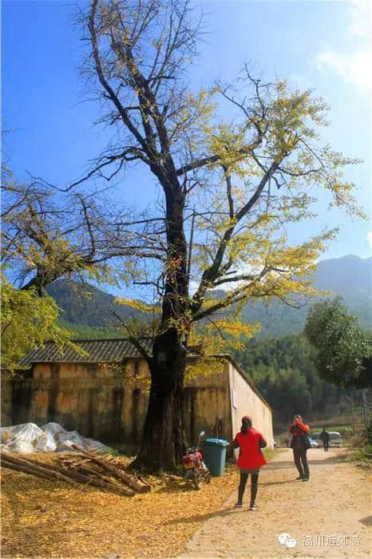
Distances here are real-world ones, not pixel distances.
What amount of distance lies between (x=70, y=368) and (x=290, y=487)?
1239 cm

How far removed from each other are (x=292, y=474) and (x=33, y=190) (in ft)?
32.6

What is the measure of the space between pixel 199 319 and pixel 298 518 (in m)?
6.41

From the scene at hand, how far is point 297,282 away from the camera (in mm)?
12445

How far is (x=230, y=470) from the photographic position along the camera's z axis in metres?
15.2

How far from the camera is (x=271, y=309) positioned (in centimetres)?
1349

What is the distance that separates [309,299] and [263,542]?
771 centimetres

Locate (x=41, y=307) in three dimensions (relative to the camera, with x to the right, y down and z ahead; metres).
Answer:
(-2.33, 0.46, 7.57)

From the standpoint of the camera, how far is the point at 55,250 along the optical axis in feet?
27.9

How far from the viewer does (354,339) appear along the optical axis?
2111 cm

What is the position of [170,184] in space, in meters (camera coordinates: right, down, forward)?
(-0.43, -2.60, 12.87)

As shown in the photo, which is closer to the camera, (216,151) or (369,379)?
(216,151)

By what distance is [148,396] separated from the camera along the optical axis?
19.2 meters

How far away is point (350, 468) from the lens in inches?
531

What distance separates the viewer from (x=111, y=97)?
13016mm

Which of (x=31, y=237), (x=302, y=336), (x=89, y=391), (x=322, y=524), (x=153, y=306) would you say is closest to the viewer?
(x=322, y=524)

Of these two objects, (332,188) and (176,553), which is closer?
(176,553)

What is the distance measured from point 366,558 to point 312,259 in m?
8.55

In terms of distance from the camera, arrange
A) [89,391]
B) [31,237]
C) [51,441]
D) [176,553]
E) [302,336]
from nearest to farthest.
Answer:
1. [176,553]
2. [31,237]
3. [51,441]
4. [89,391]
5. [302,336]

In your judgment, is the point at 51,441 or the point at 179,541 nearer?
the point at 179,541

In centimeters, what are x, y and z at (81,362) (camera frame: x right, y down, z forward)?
(-451, 358, 2025)

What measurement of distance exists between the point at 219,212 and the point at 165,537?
8.94 meters

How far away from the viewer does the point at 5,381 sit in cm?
2047
